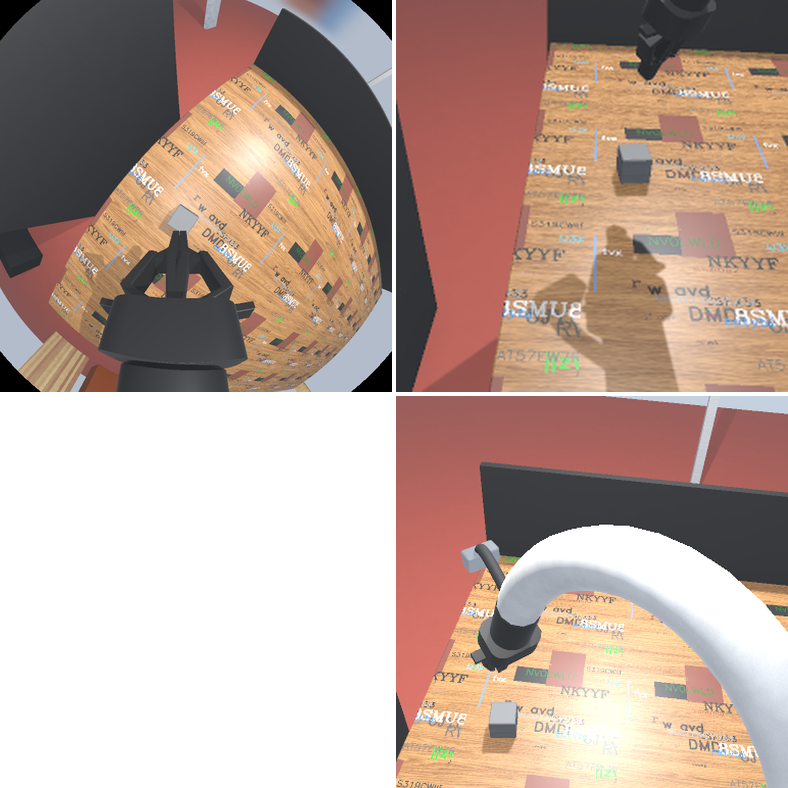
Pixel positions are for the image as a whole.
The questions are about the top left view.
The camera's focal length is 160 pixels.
Along the viewing direction, how far away is the cube at (183, 219)? A rough figure will do.
0.27 metres
Which one is closer up, the spot at (232, 41) or the spot at (77, 134)?
The spot at (77, 134)
What is the distance between the cube at (183, 219) and the spot at (232, 41), measured point to point? A rough figure will do.
2.36 metres
